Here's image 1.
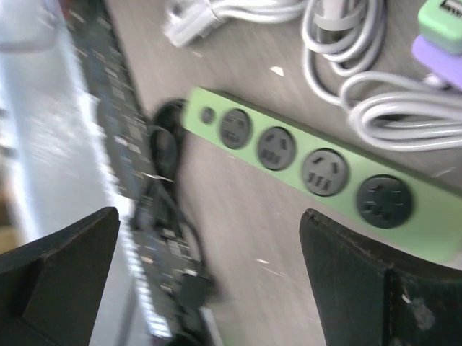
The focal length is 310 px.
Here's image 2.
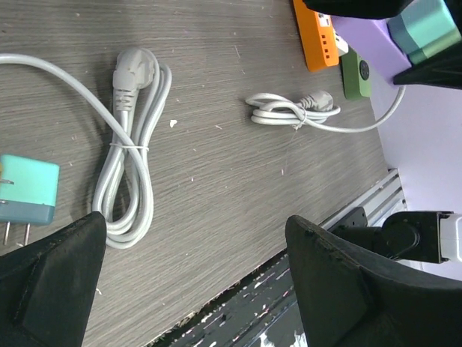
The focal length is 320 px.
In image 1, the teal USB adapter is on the right.
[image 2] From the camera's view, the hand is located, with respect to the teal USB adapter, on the right.
